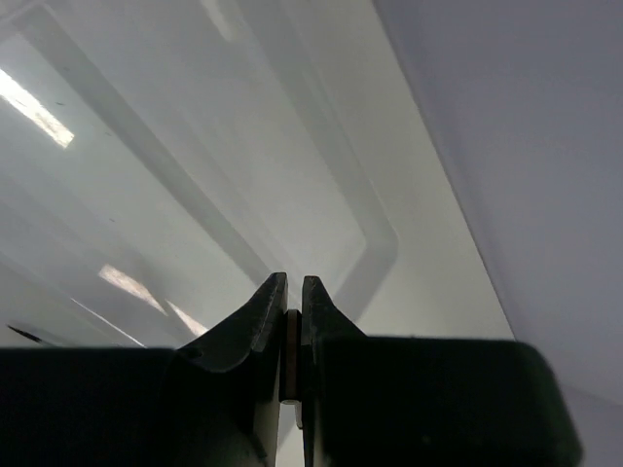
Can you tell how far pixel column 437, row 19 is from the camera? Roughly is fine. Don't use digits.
thirty centimetres

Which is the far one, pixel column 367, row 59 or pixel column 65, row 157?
pixel column 367, row 59

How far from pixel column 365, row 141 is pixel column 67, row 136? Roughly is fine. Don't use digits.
twenty-two centimetres

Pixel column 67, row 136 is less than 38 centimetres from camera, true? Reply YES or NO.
YES

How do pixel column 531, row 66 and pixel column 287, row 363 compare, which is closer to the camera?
pixel column 287, row 363

